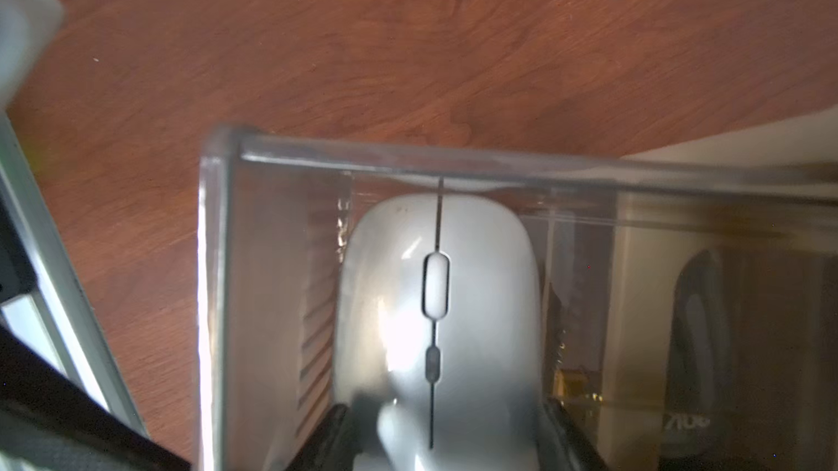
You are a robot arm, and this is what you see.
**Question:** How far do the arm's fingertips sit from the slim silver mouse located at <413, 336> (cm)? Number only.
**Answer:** 2.7

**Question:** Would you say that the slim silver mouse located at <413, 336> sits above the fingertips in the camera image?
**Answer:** yes

